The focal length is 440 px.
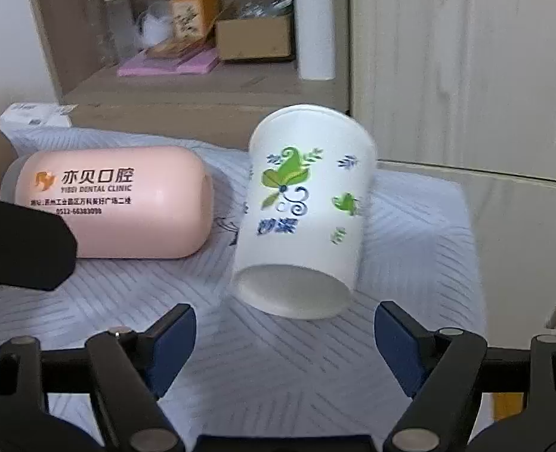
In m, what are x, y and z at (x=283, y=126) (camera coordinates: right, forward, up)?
(0.003, 0.203, 0.046)

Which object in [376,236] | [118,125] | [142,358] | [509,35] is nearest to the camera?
[142,358]

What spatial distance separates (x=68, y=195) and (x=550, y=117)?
1.584 ft

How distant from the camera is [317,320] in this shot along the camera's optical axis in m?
0.202

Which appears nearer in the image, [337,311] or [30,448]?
[30,448]

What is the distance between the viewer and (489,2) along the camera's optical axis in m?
0.371

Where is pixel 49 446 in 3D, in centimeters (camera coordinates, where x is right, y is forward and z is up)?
(-3.3, 5.2, -3.2)

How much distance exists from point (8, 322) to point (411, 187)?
251 millimetres

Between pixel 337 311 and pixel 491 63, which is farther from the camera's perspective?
pixel 491 63

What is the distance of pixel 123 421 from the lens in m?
0.062

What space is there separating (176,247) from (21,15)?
1140 mm

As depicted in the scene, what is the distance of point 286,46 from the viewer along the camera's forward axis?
63.7 cm

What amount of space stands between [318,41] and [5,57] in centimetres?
101.7

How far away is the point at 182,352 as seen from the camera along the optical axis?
0.393 ft

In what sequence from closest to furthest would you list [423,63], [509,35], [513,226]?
1. [509,35]
2. [423,63]
3. [513,226]

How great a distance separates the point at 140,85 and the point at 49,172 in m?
0.495

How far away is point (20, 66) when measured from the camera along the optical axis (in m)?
1.072

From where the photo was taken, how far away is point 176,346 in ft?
0.377

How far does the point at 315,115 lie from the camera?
20.2 cm

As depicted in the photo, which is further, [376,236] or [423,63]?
[423,63]

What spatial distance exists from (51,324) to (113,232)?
0.059 m

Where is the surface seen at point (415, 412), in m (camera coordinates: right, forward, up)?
(0.022, 0.064, -0.030)

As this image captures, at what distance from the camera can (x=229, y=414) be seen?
0.170 metres
